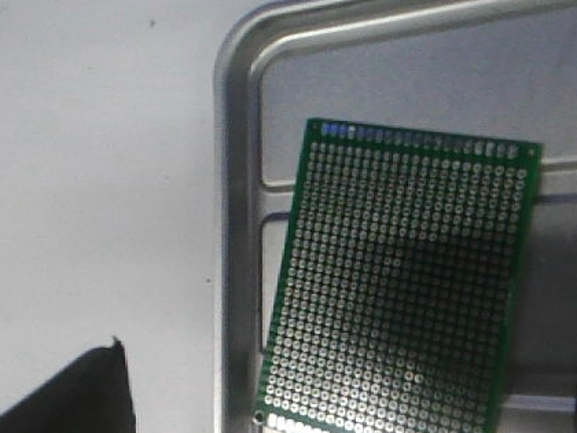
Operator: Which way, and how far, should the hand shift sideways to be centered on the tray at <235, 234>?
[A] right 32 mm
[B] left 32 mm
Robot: B
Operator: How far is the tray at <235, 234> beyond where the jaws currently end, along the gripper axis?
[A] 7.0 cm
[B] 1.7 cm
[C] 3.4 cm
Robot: A
